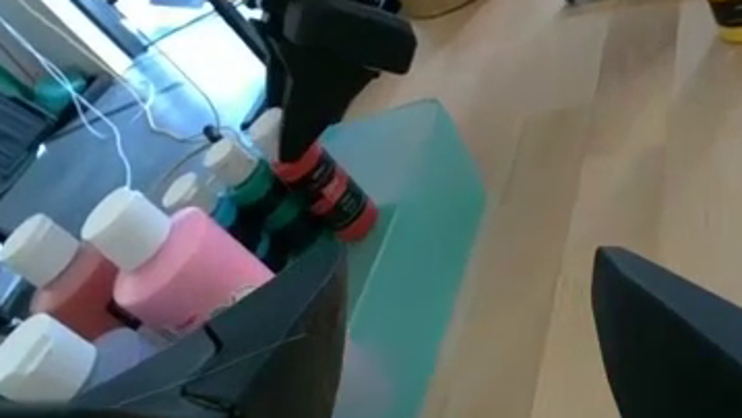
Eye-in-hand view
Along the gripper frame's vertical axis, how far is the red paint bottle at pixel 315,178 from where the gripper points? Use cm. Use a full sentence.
For the arm to point straight at the red paint bottle at pixel 315,178, its up/down shift in gripper coordinates is 9.9 cm down.
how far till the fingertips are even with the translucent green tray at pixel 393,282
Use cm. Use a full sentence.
Projected onto the approach axis, the distance from the fingertips to the translucent green tray at pixel 393,282 comes to 17.9 cm.
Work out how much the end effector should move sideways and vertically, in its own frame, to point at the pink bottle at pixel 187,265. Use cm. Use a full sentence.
The in-plane displacement from the gripper axis to the pink bottle at pixel 187,265 amounts to 9.7 cm to the left and 7.4 cm down.
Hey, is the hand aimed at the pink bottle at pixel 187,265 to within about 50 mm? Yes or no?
No
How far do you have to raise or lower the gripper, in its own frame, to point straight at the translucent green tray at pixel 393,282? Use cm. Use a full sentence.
The gripper's vertical error to the translucent green tray at pixel 393,282, expressed in its own frame, is 10.7 cm down.
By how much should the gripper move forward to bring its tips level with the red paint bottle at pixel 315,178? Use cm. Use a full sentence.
The fingertips would draw even with the red paint bottle at pixel 315,178 after a forward move of 29.0 cm.
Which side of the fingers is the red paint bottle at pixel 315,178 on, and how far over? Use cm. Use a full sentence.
Relative to the jaws, the side-to-side position of the red paint bottle at pixel 315,178 is 6.8 cm to the left.
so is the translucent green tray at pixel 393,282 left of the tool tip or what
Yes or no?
Yes
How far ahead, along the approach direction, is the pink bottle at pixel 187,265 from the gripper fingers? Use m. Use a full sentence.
The approach depth from the fingertips to the pink bottle at pixel 187,265 is about 0.134 m.
